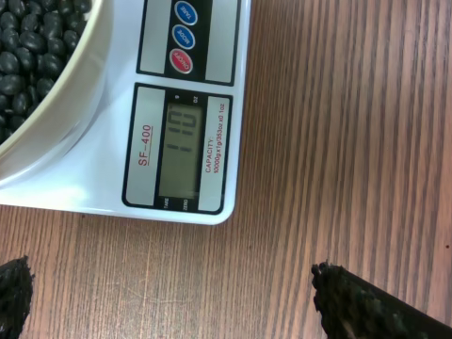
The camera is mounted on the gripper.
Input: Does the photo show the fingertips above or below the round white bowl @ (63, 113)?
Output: In the photo, the fingertips are below the round white bowl @ (63, 113).
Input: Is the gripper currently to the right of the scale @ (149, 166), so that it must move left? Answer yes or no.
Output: Yes
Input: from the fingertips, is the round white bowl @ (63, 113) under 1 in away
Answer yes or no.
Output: No
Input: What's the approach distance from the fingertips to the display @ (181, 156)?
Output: About 8.2 cm along the axis.
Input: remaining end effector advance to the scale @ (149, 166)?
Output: About 7.8 cm along the axis.
